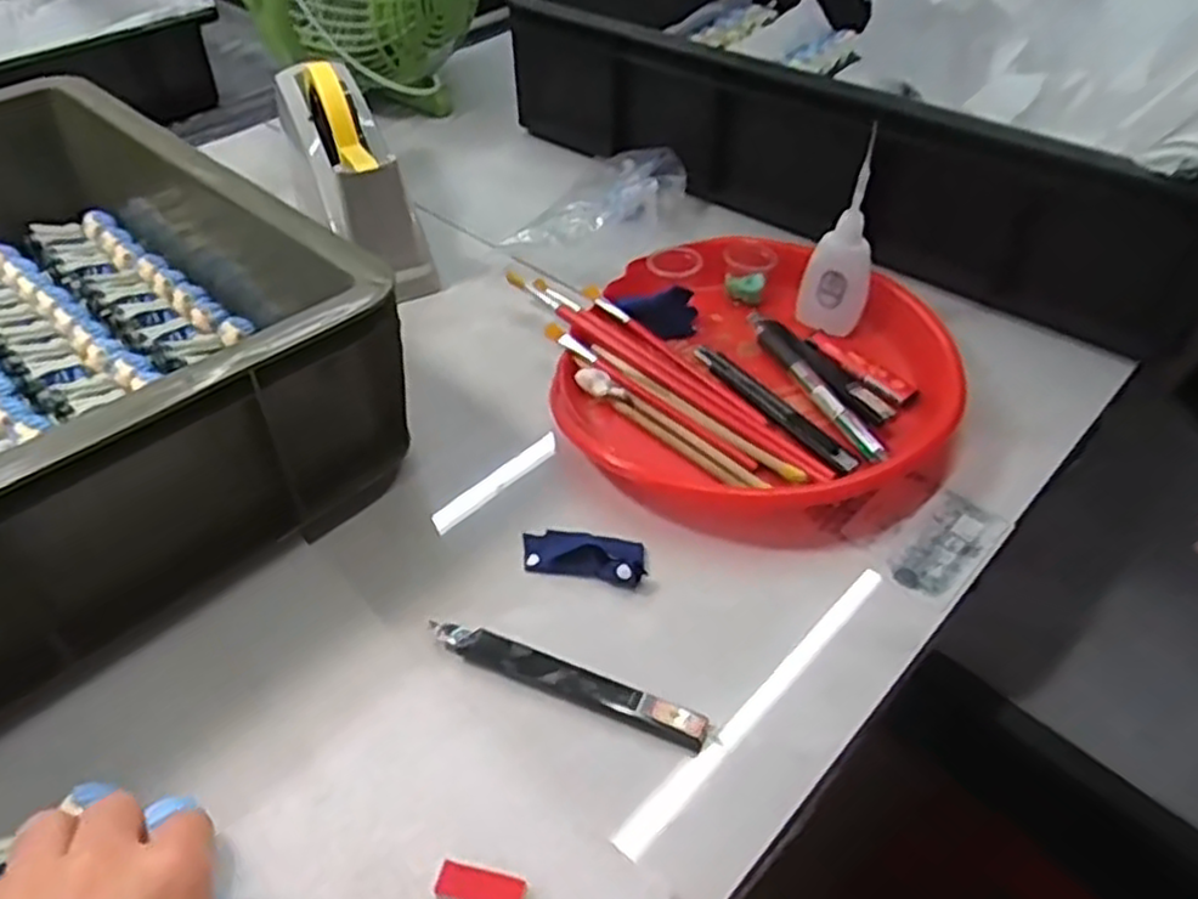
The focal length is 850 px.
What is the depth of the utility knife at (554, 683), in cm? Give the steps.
Opposite edges: (430, 626), (709, 739)
Physical size across the view ≈ 14.0 cm
Size in pixels = √((709 - 430)² + (739 - 626)²) = 301 px
Depth = focal length × physical size / size in pixels = 850 × 14.0 / 301 = 39.5 cm
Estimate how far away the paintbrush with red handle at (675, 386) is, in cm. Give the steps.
Opposite edges: (511, 271), (793, 484)
Physical size across the view ≈ 22.6 cm
Size in pixels = √((793 - 511)² + (484 - 271)²) = 353 px
Depth = focal length × physical size / size in pixels = 850 × 22.6 / 353 = 54.4 cm
